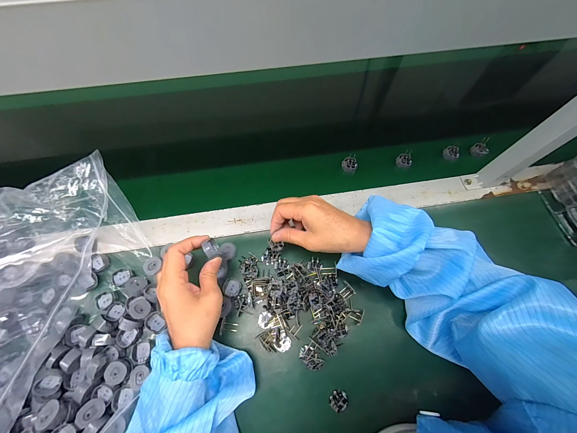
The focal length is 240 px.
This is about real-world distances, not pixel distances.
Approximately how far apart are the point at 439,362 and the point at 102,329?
0.462 meters

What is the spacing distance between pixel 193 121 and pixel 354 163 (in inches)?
28.04

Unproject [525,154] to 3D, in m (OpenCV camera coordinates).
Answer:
(0.353, -0.092, 0.364)

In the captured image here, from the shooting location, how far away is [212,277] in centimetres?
30.2

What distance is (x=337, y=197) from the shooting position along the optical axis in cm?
43.6

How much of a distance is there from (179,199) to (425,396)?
0.896 meters

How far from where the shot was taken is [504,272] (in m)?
0.298

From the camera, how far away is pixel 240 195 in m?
1.020

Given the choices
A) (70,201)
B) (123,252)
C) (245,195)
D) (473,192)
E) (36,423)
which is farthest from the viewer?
(245,195)

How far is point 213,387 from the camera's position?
291 mm

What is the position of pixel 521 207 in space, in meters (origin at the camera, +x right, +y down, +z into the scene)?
(0.426, -0.016, 0.446)

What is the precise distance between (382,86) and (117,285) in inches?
32.79

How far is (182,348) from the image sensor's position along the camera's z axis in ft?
0.829

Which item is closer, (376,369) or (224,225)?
(376,369)

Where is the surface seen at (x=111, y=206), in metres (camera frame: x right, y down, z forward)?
(-0.262, -0.015, 0.362)

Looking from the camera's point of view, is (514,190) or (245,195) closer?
(514,190)

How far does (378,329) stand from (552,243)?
1.156 feet

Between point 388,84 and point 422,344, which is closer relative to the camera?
point 422,344

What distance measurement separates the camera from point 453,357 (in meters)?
0.332

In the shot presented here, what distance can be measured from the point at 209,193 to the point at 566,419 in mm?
987

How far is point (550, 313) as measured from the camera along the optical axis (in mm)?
247

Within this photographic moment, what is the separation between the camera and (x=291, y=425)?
31.4cm

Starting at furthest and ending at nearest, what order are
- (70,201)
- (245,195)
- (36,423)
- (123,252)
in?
(245,195) > (123,252) > (70,201) > (36,423)
